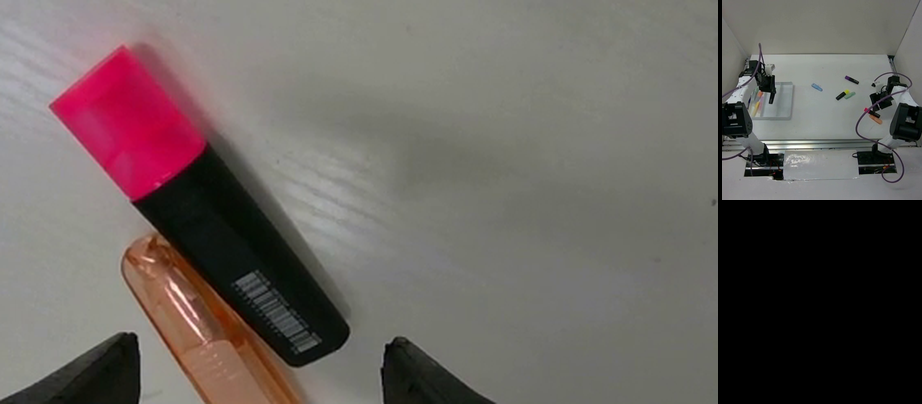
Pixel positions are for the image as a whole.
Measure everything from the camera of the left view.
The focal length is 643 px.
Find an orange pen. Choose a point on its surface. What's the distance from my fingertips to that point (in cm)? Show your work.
Where the fingertips would meet: at (258, 349), depth ≈ 14.9 cm
Orange pen: at (213, 346), depth ≈ 19.6 cm
Forward = object depth - fingertip depth = 19.6 - 14.9 = 4.7 cm
Right of the fingertips ≈ -1.6 cm
Down from the fingertips ≈ 0.5 cm
Total distance = sqrt(forward^2 + right^2 + down^2) = sqrt(4.7^2 + (-1.6)^2 + 0.5^2) = 5.0 cm
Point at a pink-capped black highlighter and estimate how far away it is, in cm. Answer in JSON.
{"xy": [206, 207], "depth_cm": 16.8}
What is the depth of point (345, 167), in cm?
17.2
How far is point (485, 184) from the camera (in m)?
0.17
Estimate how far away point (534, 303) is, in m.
0.19
